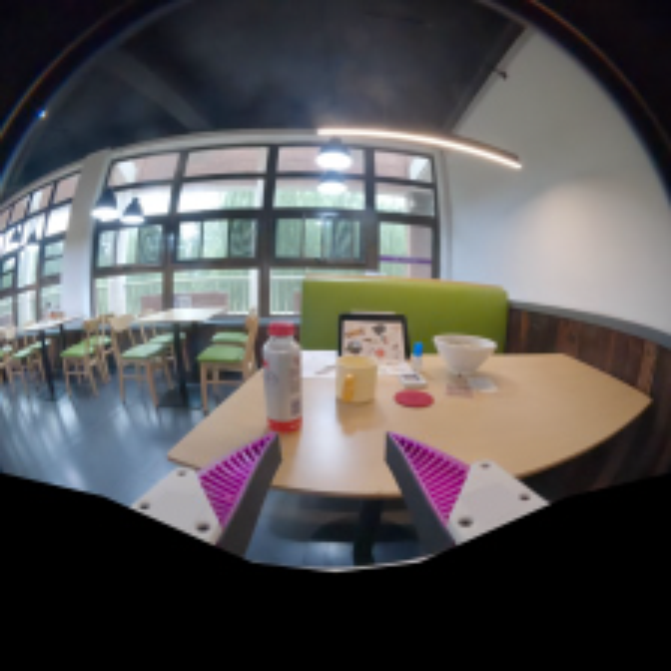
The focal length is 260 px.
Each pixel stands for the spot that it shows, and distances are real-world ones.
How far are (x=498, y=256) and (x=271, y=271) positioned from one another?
2644mm

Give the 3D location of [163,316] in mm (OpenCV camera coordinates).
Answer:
(-1704, -177, 2150)

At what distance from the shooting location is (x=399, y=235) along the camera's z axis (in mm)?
3247

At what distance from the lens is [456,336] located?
2.663 ft

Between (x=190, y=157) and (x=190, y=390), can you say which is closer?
(x=190, y=390)

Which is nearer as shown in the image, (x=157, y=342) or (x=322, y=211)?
(x=157, y=342)

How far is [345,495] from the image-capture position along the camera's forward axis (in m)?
0.272

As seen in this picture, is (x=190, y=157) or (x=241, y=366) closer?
(x=241, y=366)

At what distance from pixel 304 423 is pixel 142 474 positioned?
4.682 feet

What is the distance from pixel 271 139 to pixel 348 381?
361.6 cm

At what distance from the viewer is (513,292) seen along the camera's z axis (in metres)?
1.682

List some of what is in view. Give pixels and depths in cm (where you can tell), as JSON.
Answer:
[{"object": "bowl", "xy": [465, 357], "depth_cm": 65.6}, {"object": "green bench", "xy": [405, 307]}, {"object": "bottle", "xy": [283, 378], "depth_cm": 40.6}, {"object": "worktop", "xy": [510, 414], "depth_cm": 43.7}, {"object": "cup", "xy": [357, 381], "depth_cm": 52.4}]

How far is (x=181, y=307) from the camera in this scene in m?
3.059

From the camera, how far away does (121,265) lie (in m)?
2.582

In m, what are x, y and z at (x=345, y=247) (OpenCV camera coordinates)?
(0.114, -1.128, 3.272)

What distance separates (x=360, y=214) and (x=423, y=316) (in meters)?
2.252

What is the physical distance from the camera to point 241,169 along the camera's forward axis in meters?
2.819

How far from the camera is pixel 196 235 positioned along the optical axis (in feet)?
9.515
